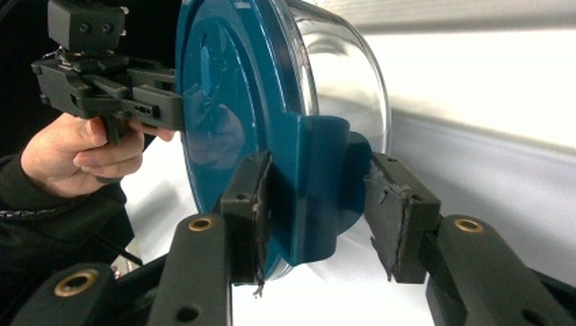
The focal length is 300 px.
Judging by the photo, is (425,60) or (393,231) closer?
(393,231)

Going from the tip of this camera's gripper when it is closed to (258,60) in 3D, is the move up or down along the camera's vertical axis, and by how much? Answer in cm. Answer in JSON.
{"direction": "up", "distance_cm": 4.2}

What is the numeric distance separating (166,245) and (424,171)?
28.9 cm

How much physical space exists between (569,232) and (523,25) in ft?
0.46

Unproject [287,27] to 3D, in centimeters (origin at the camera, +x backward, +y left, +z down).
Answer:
(-9.0, 0.0, -4.2)

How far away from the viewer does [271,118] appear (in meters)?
0.10

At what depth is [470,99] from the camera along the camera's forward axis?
0.635 feet

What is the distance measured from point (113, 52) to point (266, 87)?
21.5cm

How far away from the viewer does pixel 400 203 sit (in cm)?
7.6

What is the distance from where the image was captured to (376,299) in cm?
17.7

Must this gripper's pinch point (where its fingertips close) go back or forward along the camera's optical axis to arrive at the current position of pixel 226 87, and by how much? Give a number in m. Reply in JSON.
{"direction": "forward", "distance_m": 0.020}

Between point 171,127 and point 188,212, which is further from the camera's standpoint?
point 188,212

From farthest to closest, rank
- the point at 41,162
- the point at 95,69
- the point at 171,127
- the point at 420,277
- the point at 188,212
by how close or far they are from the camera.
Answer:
1. the point at 188,212
2. the point at 41,162
3. the point at 95,69
4. the point at 171,127
5. the point at 420,277

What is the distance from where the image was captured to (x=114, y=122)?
0.23m

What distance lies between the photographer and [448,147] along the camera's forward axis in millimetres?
199

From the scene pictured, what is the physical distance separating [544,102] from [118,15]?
29.9cm

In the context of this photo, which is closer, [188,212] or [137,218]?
[188,212]

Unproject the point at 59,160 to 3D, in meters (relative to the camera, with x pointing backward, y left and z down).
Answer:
(-0.257, 0.200, -0.002)

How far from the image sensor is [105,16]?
224 millimetres

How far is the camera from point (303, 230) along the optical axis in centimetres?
9.2

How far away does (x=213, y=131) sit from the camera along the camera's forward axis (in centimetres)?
16.5

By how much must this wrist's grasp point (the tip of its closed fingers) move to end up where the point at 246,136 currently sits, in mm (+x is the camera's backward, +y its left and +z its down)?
(-8, 25, -19)

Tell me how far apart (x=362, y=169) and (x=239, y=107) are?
0.178ft

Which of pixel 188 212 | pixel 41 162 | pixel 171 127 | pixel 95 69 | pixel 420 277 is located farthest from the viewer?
pixel 188 212

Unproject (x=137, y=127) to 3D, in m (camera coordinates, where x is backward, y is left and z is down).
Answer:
(-0.259, 0.131, -0.032)

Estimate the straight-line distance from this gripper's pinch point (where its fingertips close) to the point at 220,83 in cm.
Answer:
6.7

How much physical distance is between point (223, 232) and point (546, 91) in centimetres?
20.0
